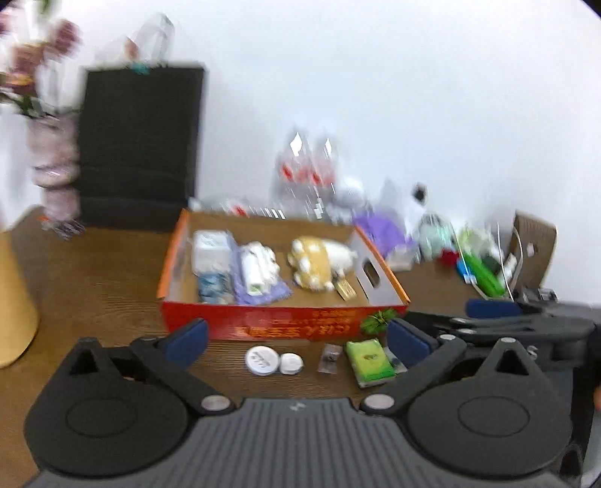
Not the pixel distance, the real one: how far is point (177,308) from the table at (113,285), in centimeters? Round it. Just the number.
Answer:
17
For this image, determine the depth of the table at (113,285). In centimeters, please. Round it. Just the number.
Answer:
37
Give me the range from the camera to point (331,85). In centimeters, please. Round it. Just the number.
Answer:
54
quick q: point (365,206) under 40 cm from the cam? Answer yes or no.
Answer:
No.
